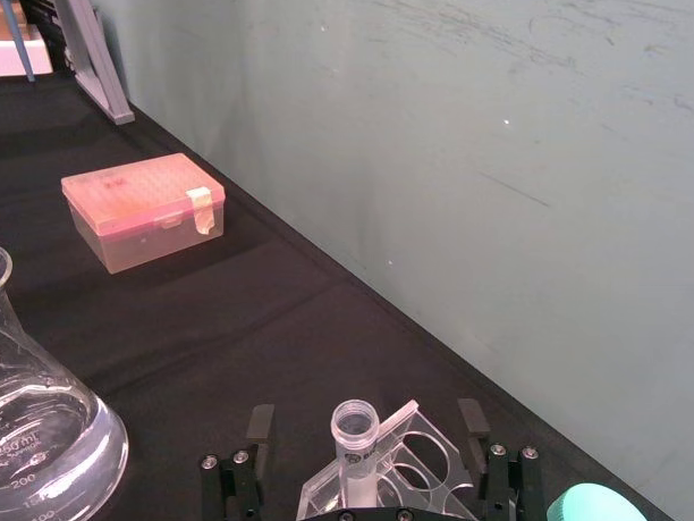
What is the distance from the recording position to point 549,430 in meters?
0.340

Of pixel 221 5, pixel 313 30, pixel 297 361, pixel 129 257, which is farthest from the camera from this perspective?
pixel 221 5

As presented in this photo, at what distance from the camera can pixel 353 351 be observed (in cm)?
36.2

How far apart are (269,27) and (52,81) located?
0.419 meters

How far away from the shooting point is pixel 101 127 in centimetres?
57.7

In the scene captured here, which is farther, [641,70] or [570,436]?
[570,436]

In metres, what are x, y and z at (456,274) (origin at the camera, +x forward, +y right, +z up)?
(0.803, 0.196, -0.024)

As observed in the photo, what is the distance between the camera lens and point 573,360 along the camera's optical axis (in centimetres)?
70.0

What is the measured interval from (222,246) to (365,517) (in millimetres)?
354

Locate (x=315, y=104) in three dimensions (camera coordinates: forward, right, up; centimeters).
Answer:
(88.8, -6.2, 31.0)

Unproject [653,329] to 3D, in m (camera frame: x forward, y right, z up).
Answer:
(0.590, 0.409, -0.092)

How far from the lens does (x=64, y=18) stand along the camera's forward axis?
59.6 cm

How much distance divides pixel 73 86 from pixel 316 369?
1.966 feet

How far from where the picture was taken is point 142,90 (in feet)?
4.772

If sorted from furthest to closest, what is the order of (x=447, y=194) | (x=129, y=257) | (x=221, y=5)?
(x=221, y=5) > (x=447, y=194) > (x=129, y=257)

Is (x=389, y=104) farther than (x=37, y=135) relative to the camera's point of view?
Yes

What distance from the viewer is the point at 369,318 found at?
39.2 cm

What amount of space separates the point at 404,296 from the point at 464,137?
360 millimetres

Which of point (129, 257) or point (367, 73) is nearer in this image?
point (129, 257)

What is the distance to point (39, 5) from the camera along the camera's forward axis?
1.417 meters

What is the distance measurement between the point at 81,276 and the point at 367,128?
57.1cm

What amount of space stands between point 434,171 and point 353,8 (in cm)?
30.3

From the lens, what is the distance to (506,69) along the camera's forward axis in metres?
0.603
